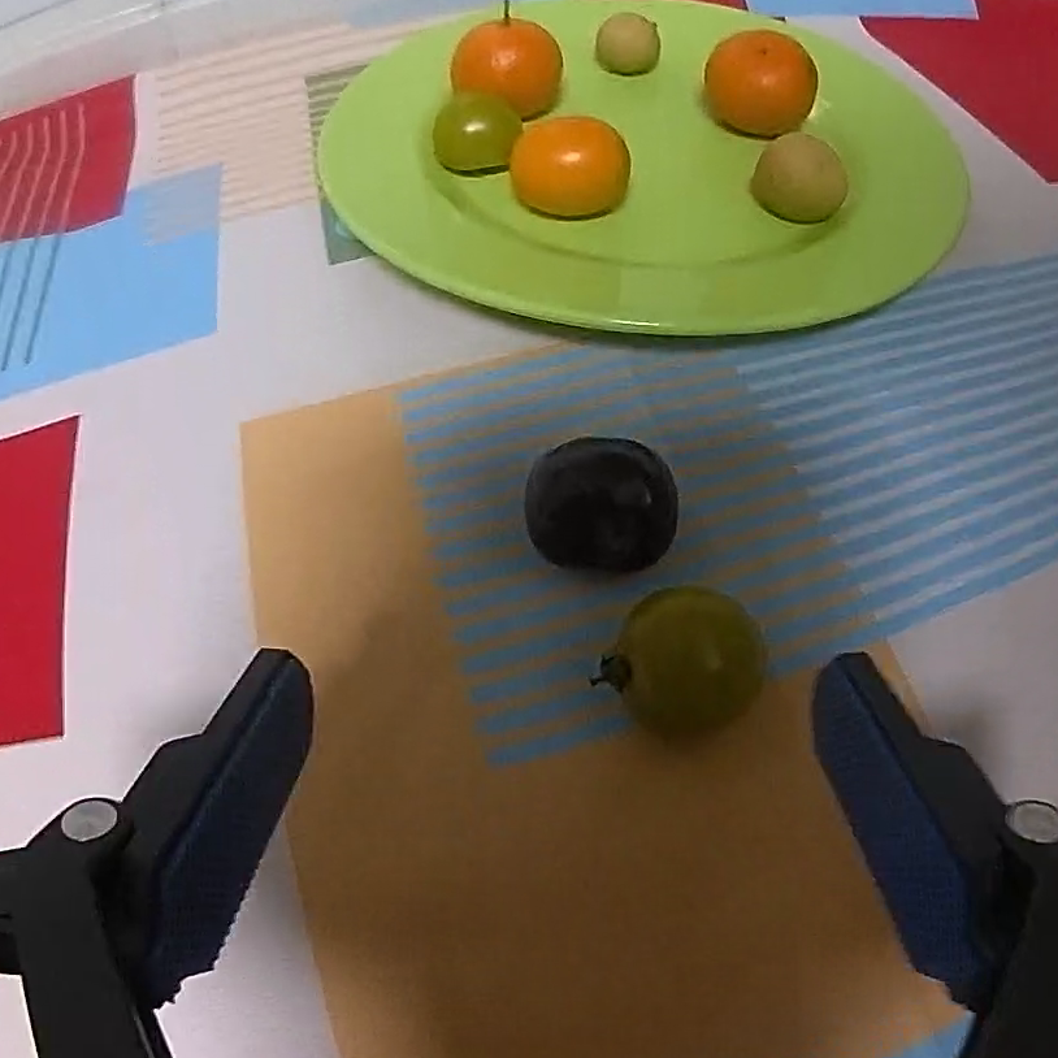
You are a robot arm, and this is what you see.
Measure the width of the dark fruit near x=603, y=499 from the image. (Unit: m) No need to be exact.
0.03m

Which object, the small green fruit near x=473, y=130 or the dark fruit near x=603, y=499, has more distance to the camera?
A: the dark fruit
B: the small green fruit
B: the small green fruit

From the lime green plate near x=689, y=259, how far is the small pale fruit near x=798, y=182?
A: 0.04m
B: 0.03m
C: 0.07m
A: 0.04m

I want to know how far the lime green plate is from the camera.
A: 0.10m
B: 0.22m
B: 0.22m

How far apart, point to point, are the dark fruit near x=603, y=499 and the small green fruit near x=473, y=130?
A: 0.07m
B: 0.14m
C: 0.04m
B: 0.14m

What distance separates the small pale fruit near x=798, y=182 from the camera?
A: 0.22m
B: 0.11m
A: 0.22m

